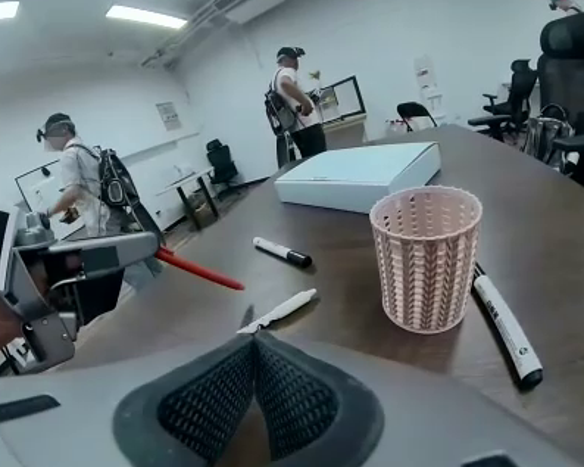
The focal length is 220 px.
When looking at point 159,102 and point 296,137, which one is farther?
point 159,102

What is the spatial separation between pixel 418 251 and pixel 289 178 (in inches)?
17.22

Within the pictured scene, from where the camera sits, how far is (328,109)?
288.0 centimetres

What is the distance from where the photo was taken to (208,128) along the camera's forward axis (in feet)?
13.539

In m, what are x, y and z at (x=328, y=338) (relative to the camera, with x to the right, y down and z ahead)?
(0.037, 0.101, 0.206)

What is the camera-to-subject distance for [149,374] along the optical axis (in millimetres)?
203

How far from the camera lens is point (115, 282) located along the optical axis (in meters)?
0.178

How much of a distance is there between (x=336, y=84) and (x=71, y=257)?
3.214 metres

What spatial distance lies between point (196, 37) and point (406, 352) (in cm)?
518.4

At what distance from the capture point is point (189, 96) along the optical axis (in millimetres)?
3877

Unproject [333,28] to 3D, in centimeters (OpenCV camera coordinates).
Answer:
(74.4, -309.5, 266.0)

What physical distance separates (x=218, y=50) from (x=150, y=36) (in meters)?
1.291

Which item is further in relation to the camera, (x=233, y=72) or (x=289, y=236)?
(x=233, y=72)

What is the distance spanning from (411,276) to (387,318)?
0.225ft

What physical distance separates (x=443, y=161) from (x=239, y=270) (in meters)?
0.542

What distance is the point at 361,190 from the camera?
0.381 m

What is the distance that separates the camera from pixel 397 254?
15.7 cm

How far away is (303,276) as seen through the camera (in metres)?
0.301

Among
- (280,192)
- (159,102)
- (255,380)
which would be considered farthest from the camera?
(159,102)

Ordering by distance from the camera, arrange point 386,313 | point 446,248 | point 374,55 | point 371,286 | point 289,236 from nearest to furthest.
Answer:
1. point 446,248
2. point 386,313
3. point 371,286
4. point 289,236
5. point 374,55

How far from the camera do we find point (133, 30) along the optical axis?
6.608 feet

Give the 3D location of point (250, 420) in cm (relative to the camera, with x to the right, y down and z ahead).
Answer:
(-2.8, 15.4, 15.1)

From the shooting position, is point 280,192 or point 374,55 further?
point 374,55
